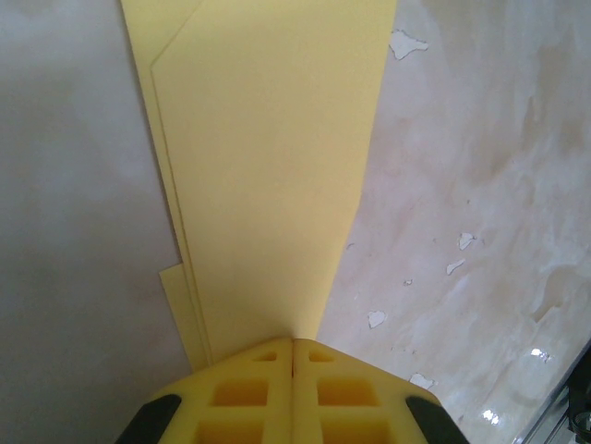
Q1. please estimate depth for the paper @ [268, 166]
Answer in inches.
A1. 3.1 in.

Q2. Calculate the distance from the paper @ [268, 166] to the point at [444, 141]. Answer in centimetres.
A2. 6.4 cm.

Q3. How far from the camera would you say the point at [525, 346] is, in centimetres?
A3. 18.2 cm.

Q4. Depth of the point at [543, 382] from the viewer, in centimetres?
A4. 20.7 cm.

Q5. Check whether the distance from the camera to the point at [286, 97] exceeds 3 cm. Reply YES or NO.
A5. YES.

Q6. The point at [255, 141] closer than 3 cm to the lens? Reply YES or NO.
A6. NO.

